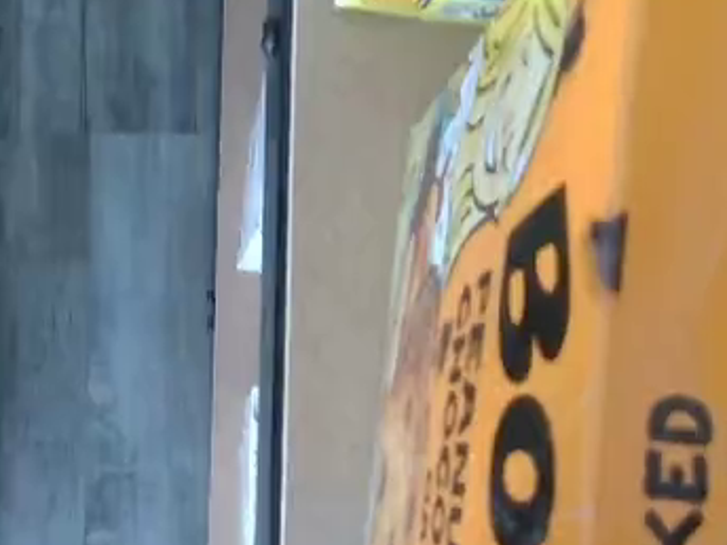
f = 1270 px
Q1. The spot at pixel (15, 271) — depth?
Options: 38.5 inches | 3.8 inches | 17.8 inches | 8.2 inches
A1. 38.5 inches

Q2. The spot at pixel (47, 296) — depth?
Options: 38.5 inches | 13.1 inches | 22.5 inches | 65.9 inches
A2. 38.5 inches

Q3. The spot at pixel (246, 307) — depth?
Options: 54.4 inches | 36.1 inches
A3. 36.1 inches

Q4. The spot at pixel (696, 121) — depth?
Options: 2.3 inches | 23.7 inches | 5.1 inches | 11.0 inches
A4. 5.1 inches

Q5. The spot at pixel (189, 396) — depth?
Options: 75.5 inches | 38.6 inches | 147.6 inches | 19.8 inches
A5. 38.6 inches

